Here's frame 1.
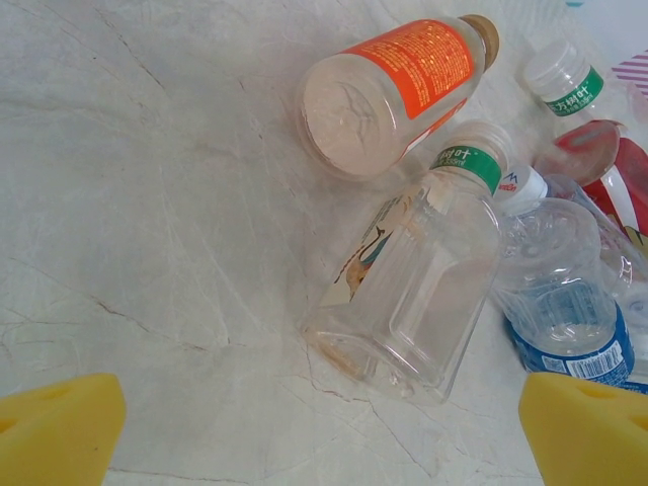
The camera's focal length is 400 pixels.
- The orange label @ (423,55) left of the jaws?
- no
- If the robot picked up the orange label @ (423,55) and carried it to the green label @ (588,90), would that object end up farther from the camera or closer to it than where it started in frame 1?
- farther
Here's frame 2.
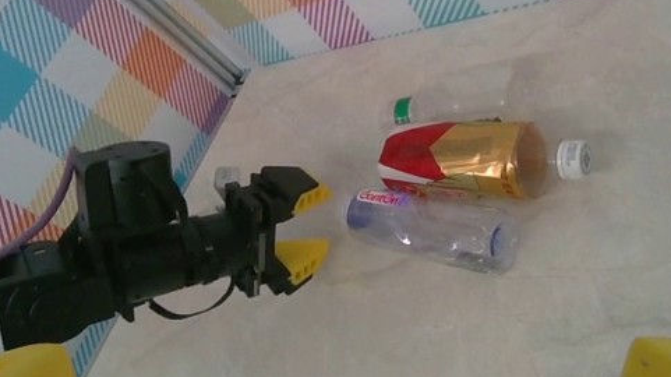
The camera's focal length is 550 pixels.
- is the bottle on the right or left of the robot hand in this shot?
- right
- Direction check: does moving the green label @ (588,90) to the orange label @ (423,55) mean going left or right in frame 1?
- left
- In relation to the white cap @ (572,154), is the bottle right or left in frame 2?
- left
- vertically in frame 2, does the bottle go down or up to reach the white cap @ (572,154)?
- up
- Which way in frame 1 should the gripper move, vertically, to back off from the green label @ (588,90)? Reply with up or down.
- down
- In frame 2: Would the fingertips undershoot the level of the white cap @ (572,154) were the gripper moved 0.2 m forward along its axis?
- yes
